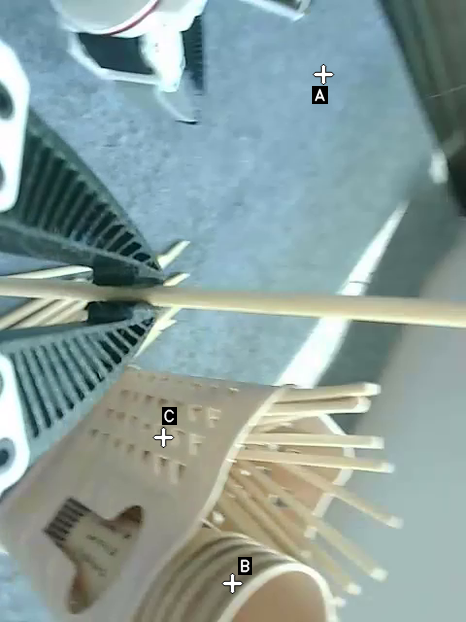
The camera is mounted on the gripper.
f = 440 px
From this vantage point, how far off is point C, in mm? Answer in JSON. {"value_mm": 237}
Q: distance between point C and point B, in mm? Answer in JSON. {"value_mm": 92}
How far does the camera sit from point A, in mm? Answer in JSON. {"value_mm": 488}
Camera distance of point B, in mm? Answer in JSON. {"value_mm": 159}
